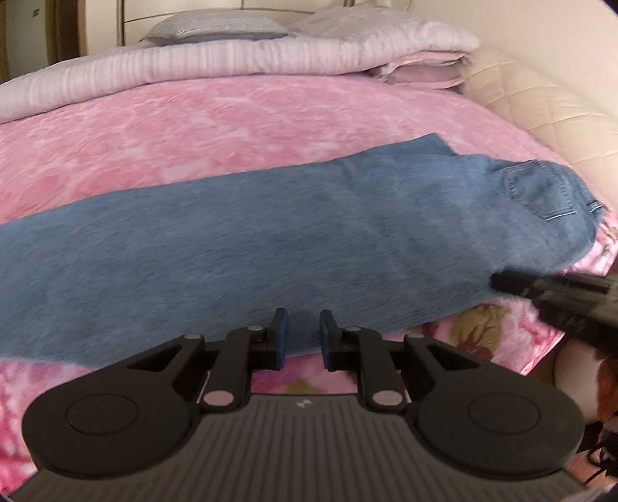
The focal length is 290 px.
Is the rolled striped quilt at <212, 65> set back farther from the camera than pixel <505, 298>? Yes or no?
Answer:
Yes
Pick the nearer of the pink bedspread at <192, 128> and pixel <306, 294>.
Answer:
Pixel <306, 294>
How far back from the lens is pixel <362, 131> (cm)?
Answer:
48.8 cm
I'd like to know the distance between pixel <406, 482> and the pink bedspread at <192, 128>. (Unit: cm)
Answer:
50.0 cm
